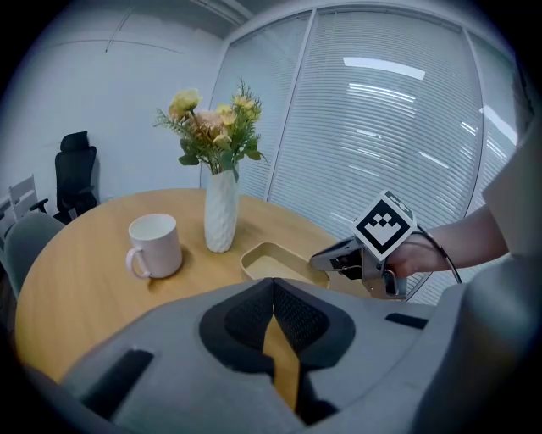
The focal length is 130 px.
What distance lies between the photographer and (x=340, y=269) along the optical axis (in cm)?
21.1

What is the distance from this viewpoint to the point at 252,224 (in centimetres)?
46.9

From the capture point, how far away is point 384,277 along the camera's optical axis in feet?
0.518

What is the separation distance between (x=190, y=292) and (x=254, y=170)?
901 millimetres

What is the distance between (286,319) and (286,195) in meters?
0.781

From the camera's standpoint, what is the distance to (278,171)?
82.4 centimetres

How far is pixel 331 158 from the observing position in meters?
0.614

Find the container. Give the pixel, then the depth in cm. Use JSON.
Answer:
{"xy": [270, 261], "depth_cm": 31.8}

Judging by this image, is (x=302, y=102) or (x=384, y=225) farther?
(x=302, y=102)

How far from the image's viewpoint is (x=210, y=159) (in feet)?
0.717

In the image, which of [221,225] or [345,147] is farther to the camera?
[345,147]

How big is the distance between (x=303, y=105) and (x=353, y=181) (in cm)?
54.2

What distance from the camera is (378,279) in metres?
0.163

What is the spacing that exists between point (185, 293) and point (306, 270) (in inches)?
10.08

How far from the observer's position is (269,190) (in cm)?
89.2

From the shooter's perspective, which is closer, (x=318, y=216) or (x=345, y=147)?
(x=345, y=147)

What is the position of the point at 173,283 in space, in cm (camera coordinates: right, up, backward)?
(-18.7, -12.7, -19.1)

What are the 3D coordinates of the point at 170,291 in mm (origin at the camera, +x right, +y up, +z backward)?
(-182, -135, -175)
